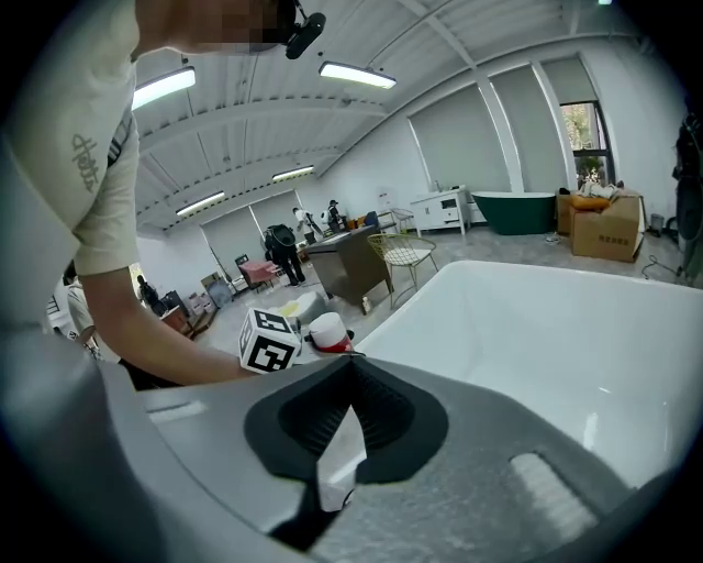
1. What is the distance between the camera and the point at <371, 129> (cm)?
About 297.0 centimetres from the camera.
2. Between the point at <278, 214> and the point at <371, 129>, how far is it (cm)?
Estimated: 347.7 centimetres.
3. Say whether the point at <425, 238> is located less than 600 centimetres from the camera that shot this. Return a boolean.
True
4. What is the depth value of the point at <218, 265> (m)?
The depth is 4.216 metres.
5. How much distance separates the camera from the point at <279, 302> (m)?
Roughly 2.824 metres from the viewpoint.
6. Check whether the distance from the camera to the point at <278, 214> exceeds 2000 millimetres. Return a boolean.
True
